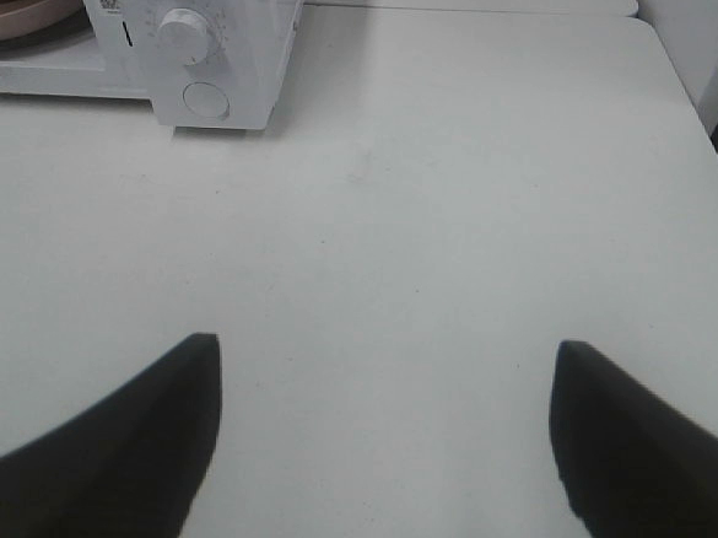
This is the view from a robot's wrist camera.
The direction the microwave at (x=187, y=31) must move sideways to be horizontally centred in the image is right.
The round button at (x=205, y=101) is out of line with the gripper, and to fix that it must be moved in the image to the right.
